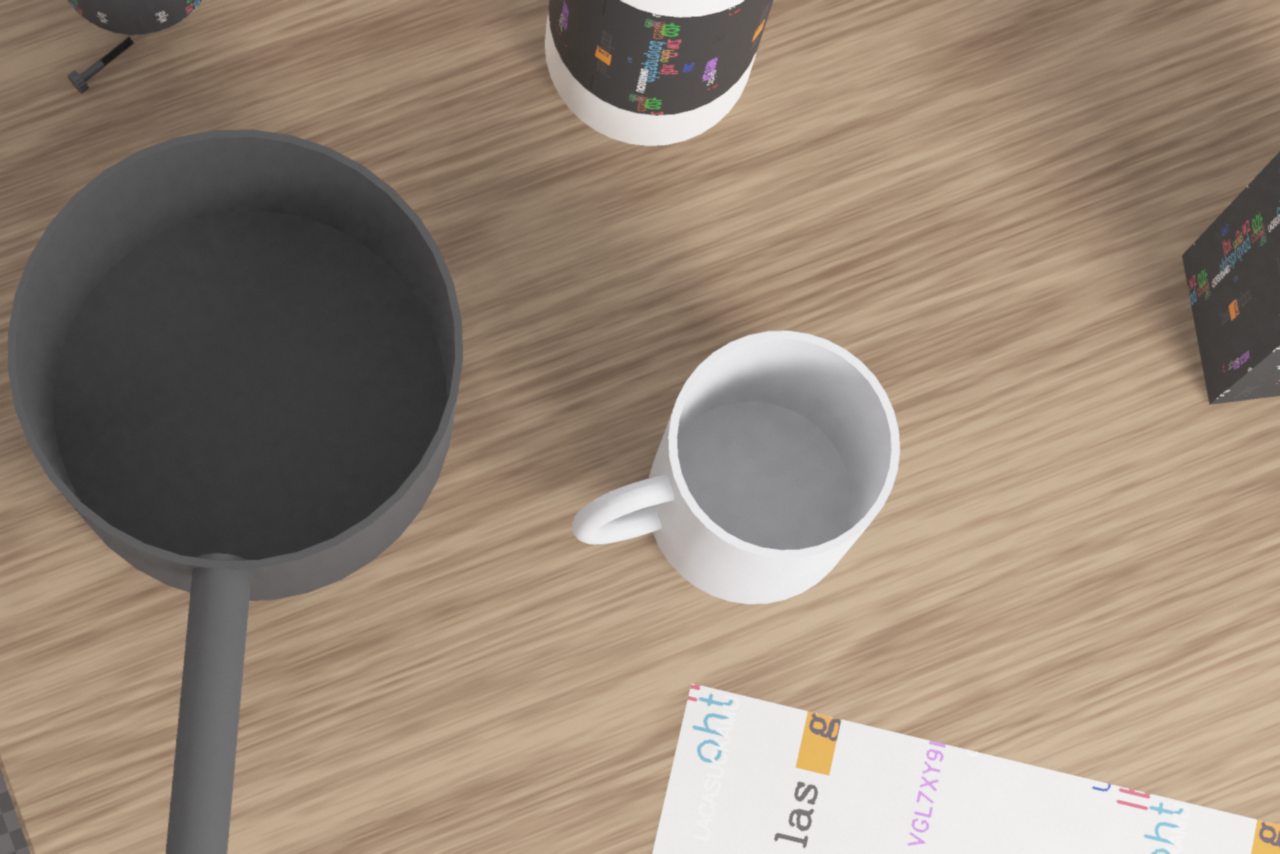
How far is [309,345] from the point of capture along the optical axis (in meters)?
1.19

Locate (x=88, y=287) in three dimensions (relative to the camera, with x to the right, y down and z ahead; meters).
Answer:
(-0.223, -0.057, 1.177)

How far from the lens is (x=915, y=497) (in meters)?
1.19

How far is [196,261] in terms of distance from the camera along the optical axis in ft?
3.90

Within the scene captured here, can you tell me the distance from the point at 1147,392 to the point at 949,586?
4.67 inches

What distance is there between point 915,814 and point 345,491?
264 millimetres

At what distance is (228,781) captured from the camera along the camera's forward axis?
1047 millimetres

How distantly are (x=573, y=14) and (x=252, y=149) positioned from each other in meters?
0.13

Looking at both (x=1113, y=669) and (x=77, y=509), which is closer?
(x=77, y=509)

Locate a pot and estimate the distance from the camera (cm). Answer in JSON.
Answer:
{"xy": [236, 393], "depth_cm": 117.9}

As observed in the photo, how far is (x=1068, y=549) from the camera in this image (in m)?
1.19

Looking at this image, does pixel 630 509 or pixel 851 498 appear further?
pixel 851 498

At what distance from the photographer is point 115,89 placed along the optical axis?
1206 millimetres

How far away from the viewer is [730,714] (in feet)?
3.84

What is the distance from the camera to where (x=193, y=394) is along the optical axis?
1178mm

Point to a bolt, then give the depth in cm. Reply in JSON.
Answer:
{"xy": [97, 66], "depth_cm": 120.1}

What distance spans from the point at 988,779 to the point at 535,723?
0.604 feet

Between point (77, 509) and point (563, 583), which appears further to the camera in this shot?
point (563, 583)

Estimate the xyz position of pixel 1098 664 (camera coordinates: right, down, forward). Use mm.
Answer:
(187, 97, 1184)
